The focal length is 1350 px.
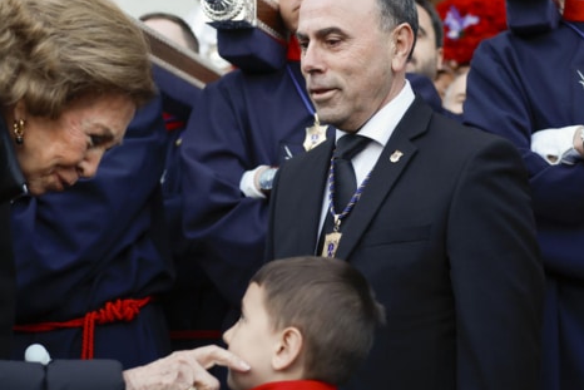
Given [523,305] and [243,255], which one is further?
[243,255]

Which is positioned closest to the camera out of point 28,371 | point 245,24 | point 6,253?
point 28,371

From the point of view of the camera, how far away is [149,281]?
13.9 feet

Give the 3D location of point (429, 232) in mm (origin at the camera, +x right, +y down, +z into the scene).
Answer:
(324, 88, 3204)

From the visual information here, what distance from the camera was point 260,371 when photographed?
2.75 m

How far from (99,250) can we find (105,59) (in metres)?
1.55

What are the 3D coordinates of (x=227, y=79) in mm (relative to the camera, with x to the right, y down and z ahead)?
(-221, -395, 4619)

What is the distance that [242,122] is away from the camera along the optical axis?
177 inches

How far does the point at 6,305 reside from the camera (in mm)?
3054

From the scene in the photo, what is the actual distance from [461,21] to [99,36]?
379cm

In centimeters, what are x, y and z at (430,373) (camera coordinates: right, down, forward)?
(32, 41, 318)

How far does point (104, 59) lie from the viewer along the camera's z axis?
2641 mm

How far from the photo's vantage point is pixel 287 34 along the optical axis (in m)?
4.67

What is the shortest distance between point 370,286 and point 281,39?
1794mm

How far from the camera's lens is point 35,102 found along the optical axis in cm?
263

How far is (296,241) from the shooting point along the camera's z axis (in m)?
3.43

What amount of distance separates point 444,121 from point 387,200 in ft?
0.89

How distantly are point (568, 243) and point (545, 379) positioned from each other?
38 cm

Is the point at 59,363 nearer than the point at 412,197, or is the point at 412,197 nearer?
the point at 59,363

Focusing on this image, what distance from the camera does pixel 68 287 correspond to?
13.4 feet

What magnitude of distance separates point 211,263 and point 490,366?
4.37 feet

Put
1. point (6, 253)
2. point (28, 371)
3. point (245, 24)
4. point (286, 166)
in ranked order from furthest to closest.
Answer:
point (245, 24)
point (286, 166)
point (6, 253)
point (28, 371)

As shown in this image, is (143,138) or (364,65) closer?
(364,65)
